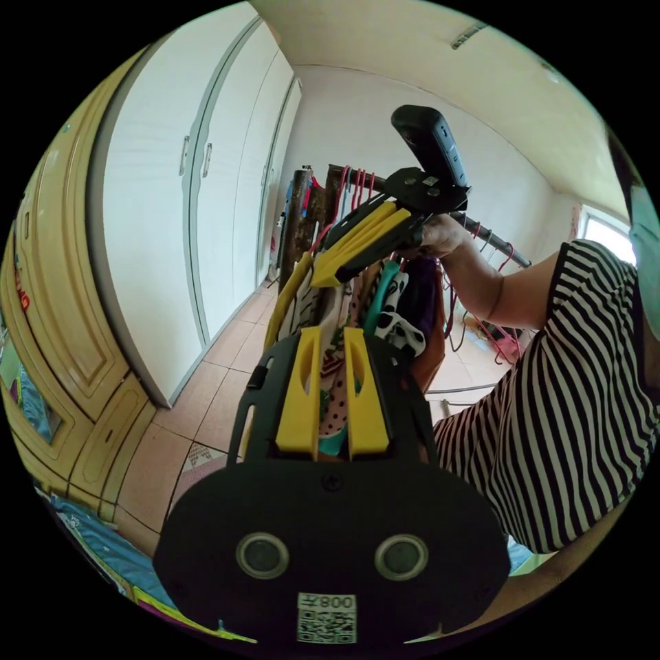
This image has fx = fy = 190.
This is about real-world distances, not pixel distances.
How far is pixel (208, 334) located from pixel (291, 218)? Use a full sentence.
From pixel (208, 334) to pixel (291, 218) it is 141.8cm.

Give me the direct distance from pixel (274, 168) to pixel (207, 458). Use a full sentence.
The segment joining pixel (274, 168) and pixel (207, 458) has a length of 257.6cm.

Which of pixel (387, 243) or pixel (274, 168) is the shorter distance from the camera? Use a full sentence.
Of pixel (387, 243) and pixel (274, 168), the camera is closer to pixel (387, 243).

Quick one: depth of pixel (208, 334)? Use a full sentence.
The estimated depth of pixel (208, 334) from the camera is 138.8cm.

